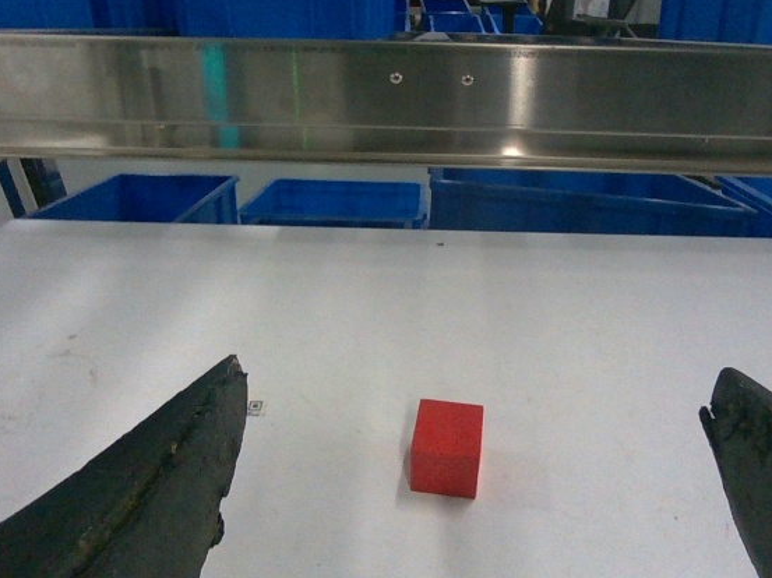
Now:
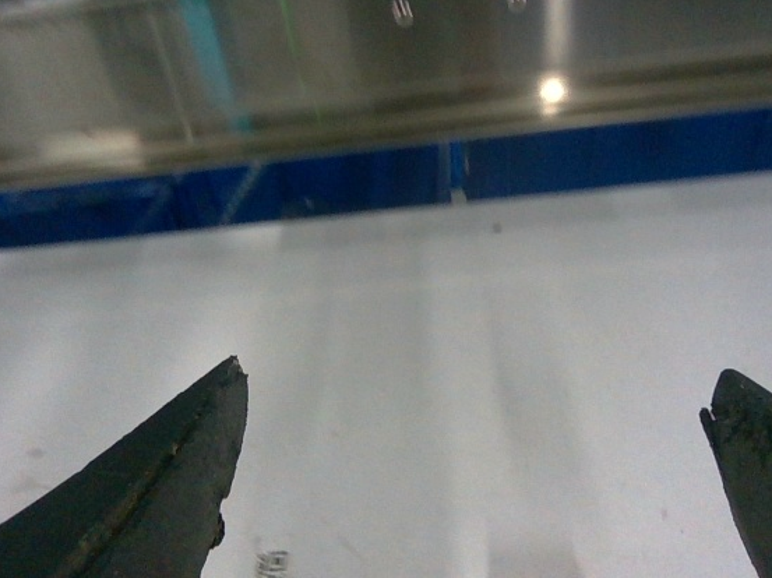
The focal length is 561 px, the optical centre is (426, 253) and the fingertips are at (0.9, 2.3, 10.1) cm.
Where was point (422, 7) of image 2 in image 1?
[409, 78]
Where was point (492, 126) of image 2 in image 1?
[455, 165]
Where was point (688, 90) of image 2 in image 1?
[622, 160]
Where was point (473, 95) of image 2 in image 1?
[446, 142]
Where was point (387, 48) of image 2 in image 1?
[374, 101]
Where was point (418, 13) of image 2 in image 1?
[406, 82]
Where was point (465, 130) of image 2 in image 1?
[432, 164]
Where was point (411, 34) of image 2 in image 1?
[400, 94]
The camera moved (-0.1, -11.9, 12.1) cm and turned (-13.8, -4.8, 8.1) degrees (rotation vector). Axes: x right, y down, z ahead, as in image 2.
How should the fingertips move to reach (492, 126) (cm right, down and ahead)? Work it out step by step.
Same point in image 1: (455, 165)
Lens distortion: small
With the camera's turn undone = (455, 165) rotated by (13.8, 4.8, -8.1) degrees = (482, 10)
Shift in y = 10 − 126 = -116 px
Pixels from centre = 10 − 253 = -243 px
Depth = (focal length × move down − pixels from centre × move ahead) ÷ shift = (561 × (-11.9) − (-243) × 12.1) ÷ (-116) = (-6675.9 − (-2940.3)) ÷ (-116) = -3735.6 ÷ (-116) = 32.2 cm
Right of the camera = (x − centre x) × depth ÷ focal length = (492 − 426) × 32.2 ÷ 561 = 3.8 cm
Down from the camera = (y − centre y) × depth ÷ focal length = (126 − 253) × 32.2 ÷ 561 = -7.3 cm
From the fingertips = (right, down, depth) − fingertips = (3.8, -7.3, 32.2) − (0.9, 2.3, 10.1) = (2.9, -9.6, 22.1) cm
Between the fingers? no
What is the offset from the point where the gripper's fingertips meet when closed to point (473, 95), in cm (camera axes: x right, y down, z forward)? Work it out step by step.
Same point in image 1: (446, 142)
Lens distortion: small
With the camera's turn undone = (446, 142) rotated by (13.8, 4.8, -8.1) degrees = (470, -15)
Shift in y = -15 − 95 = -110 px
Pixels from centre = -15 − 253 = -268 px
Depth = (focal length × move down − pixels from centre × move ahead) ÷ shift = (561 × (-11.9) − (-268) × 12.1) ÷ (-110) = (-6675.9 − (-3242.8)) ÷ (-110) = -3433.1 ÷ (-110) = 31.2 cm
Right of the camera = (x − centre x) × depth ÷ focal length = (473 − 426) × 31.2 ÷ 561 = 2.6 cm
Down from the camera = (y − centre y) × depth ÷ focal length = (95 − 253) × 31.2 ÷ 561 = -8.8 cm
From the fingertips = (right, down, depth) − fingertips = (2.6, -8.8, 31.2) − (0.9, 2.3, 10.1) = (1.7, -11.1, 21.1) cm
Between the fingers? no
